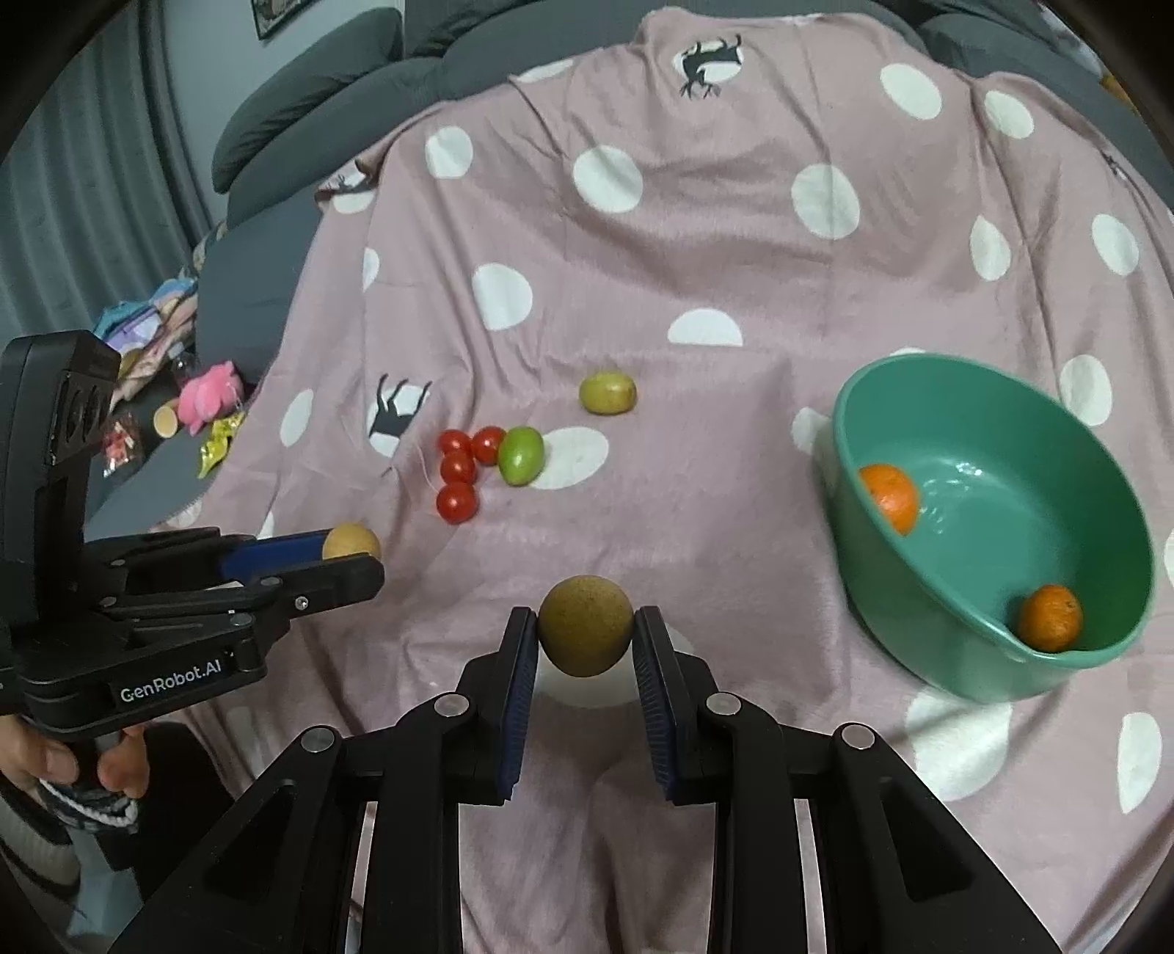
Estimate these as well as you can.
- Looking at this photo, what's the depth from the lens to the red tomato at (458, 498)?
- 29 centimeters
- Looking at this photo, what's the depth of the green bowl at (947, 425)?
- 22 centimeters
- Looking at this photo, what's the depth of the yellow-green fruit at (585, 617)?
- 11 centimeters
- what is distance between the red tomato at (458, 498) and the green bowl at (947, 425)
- 33 centimeters
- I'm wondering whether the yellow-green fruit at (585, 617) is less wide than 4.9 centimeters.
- yes
